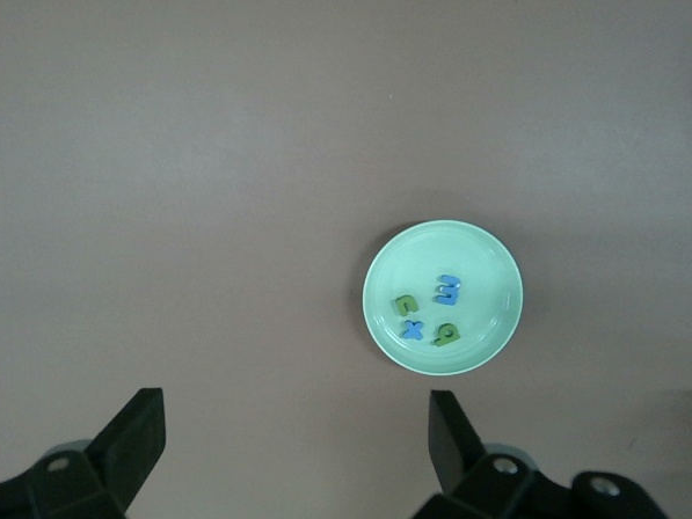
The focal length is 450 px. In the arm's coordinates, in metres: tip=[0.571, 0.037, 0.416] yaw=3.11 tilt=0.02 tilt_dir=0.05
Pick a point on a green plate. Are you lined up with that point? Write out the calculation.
Green plate: pixel (443, 282)
Where the gripper would land: (325, 264)
Gap right in the image ≈ 0.152 m
Gap up in the image ≈ -0.024 m
Image right, in the arm's axes = (cos(yaw), sin(yaw)) = (cos(3.11), sin(3.11)) = (-1.000, 0.032)
Image up, in the arm's axes = (-sin(yaw), cos(yaw)) = (-0.032, -1.000)
Move = gap right × image right + gap up × image up = 0.152 × (-1.000, 0.032) + (-0.024) × (-0.032, -1.000) = (-0.151, 0.029) m
Goal = tip + move = (0.571, 0.037) + (-0.151, 0.029) = (0.420, 0.066) m
Length of the move = √((-0.151)² + 0.029²) = 0.154 m
Lined up (within 0.02 m)? 0.154 ≥ 0.02, so no
